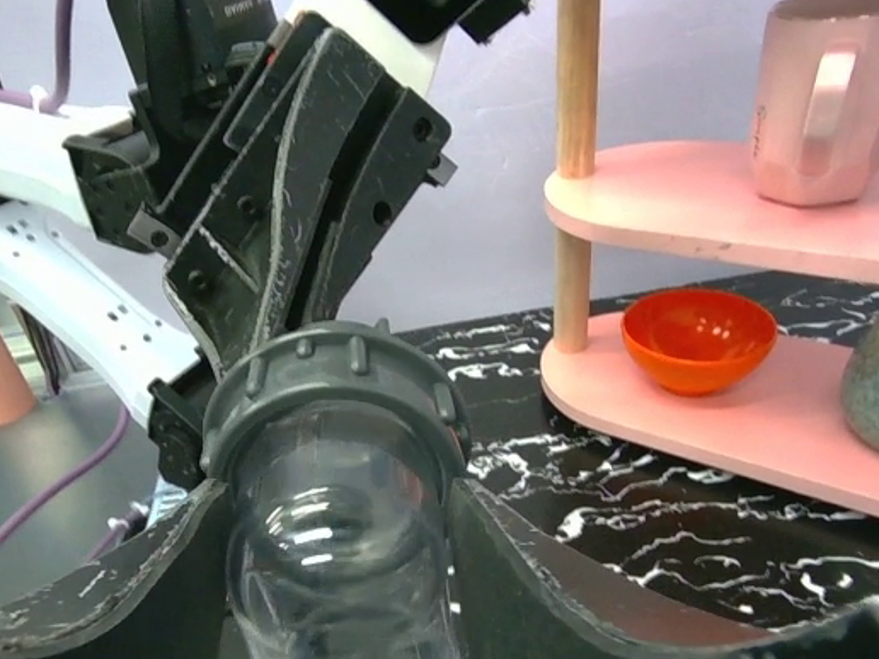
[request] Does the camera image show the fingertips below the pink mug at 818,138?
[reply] yes
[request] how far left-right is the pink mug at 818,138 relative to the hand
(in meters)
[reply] 0.264 meters to the right
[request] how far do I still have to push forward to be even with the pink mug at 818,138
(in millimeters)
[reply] 264 millimeters
